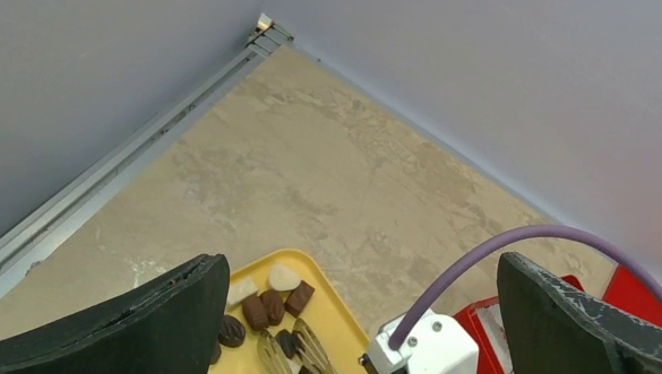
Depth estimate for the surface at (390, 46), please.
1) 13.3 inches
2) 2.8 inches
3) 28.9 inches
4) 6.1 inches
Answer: 3)
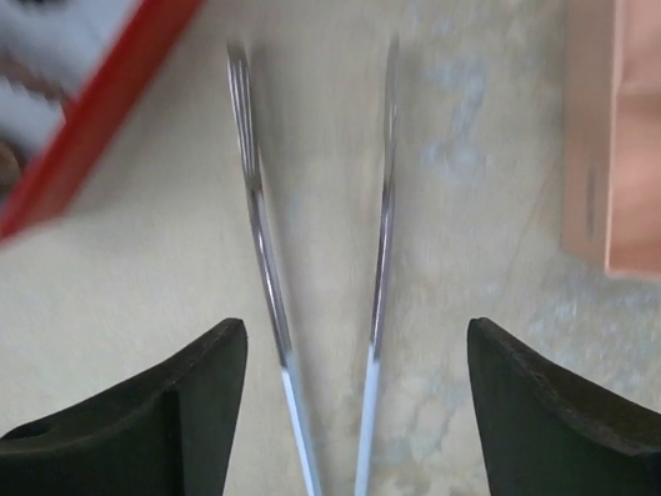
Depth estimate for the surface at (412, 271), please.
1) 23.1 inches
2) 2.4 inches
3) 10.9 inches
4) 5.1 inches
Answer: 3)
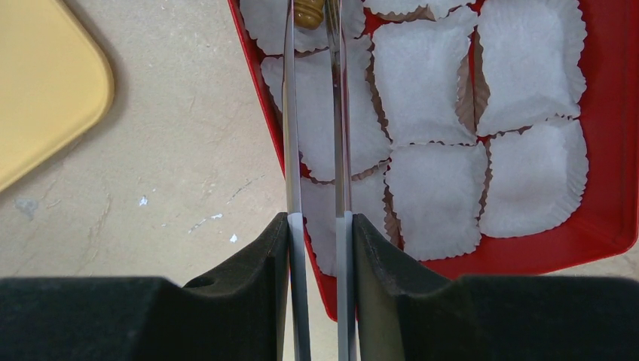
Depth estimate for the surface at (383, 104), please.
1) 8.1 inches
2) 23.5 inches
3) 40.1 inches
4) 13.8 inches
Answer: 1)
